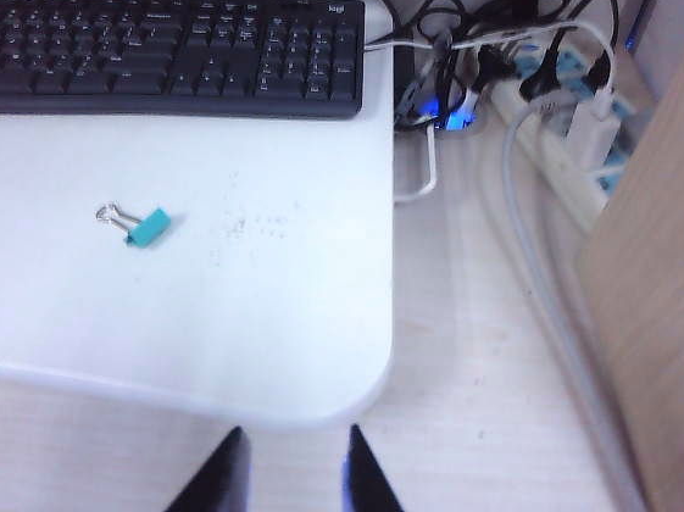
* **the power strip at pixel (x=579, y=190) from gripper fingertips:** 38.1 centimetres.
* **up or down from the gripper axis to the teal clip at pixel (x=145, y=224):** Down.
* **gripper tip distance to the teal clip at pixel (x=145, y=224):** 26.9 centimetres.
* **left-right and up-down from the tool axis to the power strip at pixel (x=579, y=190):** Right 17.5 centimetres, down 12.3 centimetres.
